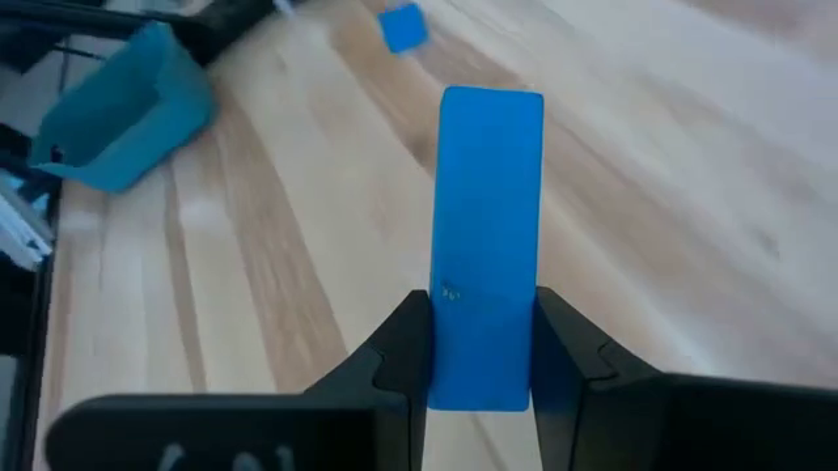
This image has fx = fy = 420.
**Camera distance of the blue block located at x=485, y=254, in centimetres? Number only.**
10

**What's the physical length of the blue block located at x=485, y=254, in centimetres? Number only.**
8

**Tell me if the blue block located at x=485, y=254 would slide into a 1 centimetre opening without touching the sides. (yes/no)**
No.

